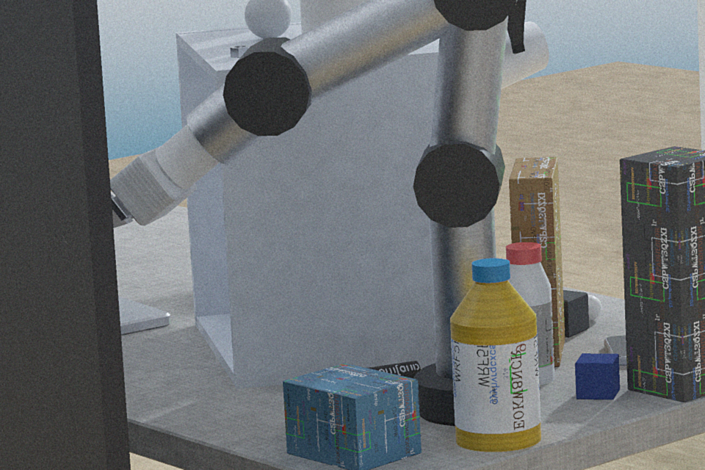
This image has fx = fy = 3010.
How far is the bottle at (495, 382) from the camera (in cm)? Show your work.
Real size ≈ 15.2 cm
Edge pixels: (490, 258), (498, 451)
Size in the image = √((498 - 490)² + (451 - 258)²) = 193 px
Depth = focal length × real size / size in the image = 3010 × 15.2 / 193 = 237.1 cm
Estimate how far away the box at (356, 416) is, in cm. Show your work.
Real size ≈ 10.7 cm
Edge pixels: (285, 420), (418, 413)
Size in the image = √((418 - 285)² + (420 - 413)²) = 133 px
Depth = focal length × real size / size in the image = 3010 × 10.7 / 133 = 242.2 cm
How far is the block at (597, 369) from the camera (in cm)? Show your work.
Real size ≈ 3.9 cm
Edge pixels: (597, 353), (597, 399)
Size in the image = 399 - 353 = 46 px
Depth = focal length × real size / size in the image = 3010 × 3.9 / 46 = 255.2 cm
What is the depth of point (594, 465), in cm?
241.8
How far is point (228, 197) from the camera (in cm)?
256.4
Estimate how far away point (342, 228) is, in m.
2.59
